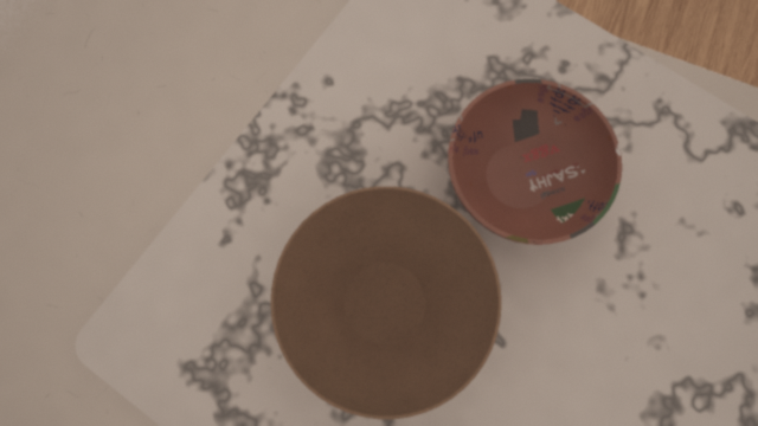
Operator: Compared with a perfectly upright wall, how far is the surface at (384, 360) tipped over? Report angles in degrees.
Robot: 43
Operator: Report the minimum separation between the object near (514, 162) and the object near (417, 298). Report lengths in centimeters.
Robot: 1.2
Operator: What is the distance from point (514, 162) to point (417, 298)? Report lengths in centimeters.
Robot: 9.5
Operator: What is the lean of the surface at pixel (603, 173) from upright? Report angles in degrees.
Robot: 26
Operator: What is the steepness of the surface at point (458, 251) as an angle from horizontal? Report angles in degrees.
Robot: 61
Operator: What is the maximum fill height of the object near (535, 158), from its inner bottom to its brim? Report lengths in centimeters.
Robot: 3.1
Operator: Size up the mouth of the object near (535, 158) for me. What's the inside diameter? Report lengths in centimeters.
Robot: 8.4
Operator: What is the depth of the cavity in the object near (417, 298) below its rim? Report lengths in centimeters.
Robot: 4.8
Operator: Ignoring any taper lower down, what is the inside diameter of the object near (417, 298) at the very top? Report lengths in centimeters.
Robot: 10.1
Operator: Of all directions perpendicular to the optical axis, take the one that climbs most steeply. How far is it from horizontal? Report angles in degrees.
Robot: 13
